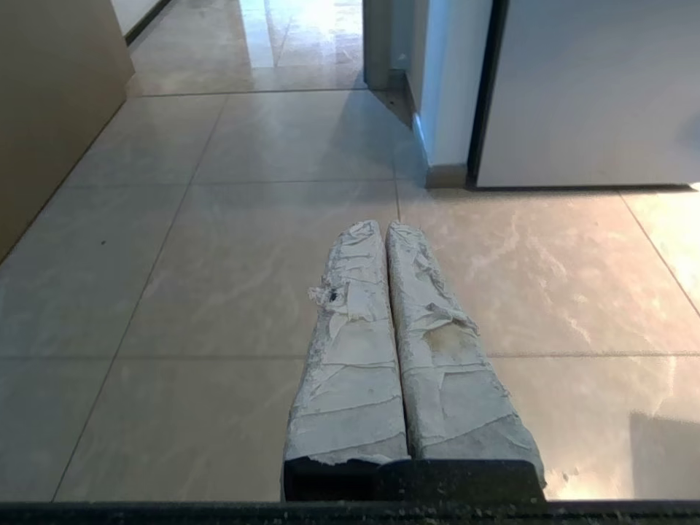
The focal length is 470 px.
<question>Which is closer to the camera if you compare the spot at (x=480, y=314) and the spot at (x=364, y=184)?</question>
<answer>The spot at (x=480, y=314).</answer>
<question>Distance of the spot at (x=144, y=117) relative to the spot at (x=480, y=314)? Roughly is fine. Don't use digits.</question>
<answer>One hundred forty-two centimetres.</answer>
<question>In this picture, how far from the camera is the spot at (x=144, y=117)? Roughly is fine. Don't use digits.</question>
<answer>One hundred seventy-two centimetres.</answer>
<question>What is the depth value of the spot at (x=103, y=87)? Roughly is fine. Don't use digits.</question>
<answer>One hundred sixty-six centimetres.</answer>
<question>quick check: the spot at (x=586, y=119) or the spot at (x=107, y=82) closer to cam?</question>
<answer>The spot at (x=586, y=119).</answer>
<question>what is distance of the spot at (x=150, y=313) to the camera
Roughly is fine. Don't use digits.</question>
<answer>One hundred four centimetres.</answer>
